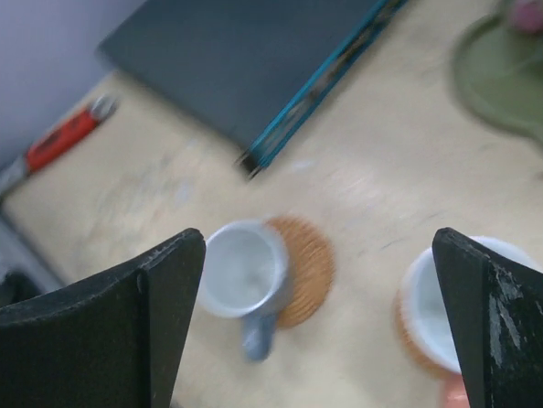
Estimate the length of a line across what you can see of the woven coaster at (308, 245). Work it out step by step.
Actual size ≈ 9.6 cm
Edges: (297, 217), (309, 316)
Size in the image = sqrt((309 - 297)^2 + (316 - 217)^2) = 100 px
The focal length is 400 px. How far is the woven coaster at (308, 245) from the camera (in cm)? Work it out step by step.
Depth = focal length * actual size / size in the image = 400 * 9.6 / 100 = 38.4 cm
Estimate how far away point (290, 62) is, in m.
0.434
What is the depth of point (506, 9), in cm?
45.1
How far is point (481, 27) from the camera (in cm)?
44.6
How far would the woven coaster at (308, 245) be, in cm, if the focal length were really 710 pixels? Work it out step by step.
Depth = focal length * actual size / size in the image = 710 * 9.6 / 100 = 68.2 cm
